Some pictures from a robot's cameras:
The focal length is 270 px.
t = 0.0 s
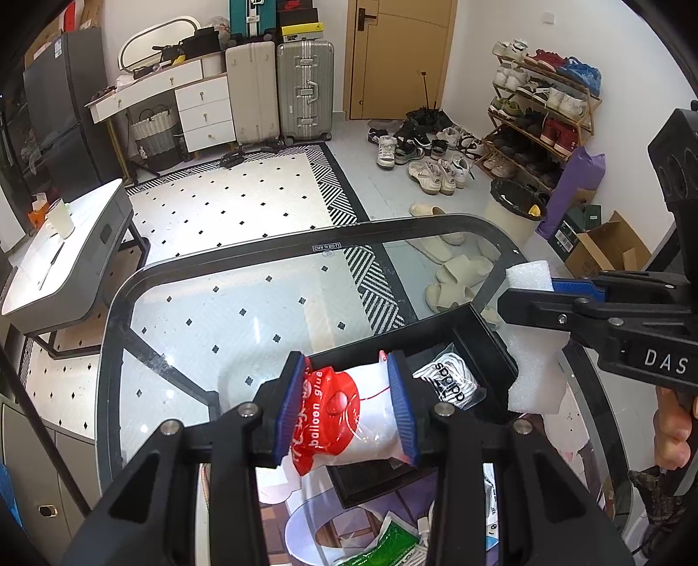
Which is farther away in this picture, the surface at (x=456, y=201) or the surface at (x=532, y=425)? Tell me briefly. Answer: The surface at (x=456, y=201) is the farther one.
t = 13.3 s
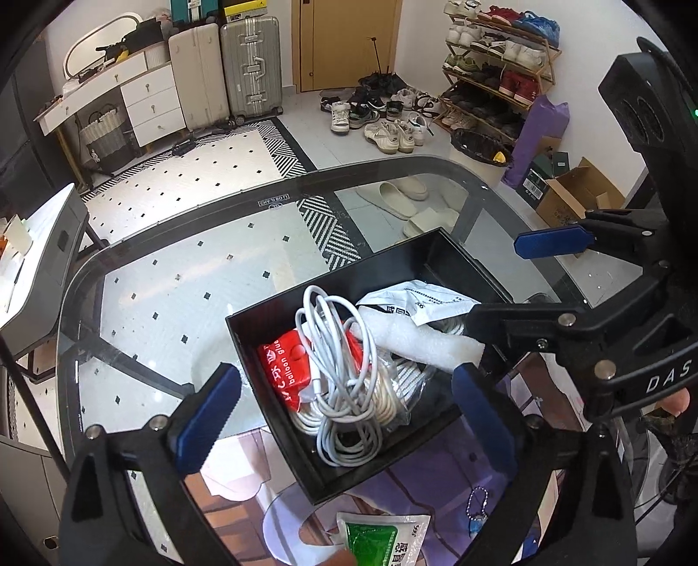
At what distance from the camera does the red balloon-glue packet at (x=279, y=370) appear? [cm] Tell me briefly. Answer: Close to 16 centimeters.
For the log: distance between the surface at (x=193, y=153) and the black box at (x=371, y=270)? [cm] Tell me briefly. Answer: Estimated: 154 centimeters.
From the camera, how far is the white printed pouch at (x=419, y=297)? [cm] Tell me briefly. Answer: Somewhere near 19 centimeters.
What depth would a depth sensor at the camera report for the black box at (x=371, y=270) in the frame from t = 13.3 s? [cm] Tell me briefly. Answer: I'd say 19 centimeters.
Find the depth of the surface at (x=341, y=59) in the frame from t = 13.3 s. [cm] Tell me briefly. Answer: It's about 161 centimeters away.
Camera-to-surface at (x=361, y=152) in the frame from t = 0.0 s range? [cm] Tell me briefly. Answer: The depth is 153 centimeters.
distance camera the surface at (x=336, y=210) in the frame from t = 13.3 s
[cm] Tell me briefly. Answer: Around 88 centimeters.
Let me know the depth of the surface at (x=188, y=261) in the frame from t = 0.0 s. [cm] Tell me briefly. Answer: About 36 centimeters.
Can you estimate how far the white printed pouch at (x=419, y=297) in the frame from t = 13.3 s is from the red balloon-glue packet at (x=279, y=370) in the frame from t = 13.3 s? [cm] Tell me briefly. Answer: roughly 11 centimeters
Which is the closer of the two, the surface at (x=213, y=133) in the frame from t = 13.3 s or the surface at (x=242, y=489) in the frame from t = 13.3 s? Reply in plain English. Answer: Should be the surface at (x=242, y=489) in the frame from t = 13.3 s.
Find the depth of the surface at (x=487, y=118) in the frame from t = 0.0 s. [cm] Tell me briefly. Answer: 153 centimeters or so.
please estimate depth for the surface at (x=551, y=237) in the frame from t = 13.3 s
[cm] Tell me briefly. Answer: I'd say 14 centimeters.
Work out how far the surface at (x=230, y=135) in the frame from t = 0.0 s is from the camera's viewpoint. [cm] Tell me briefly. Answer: 141 centimeters from the camera.
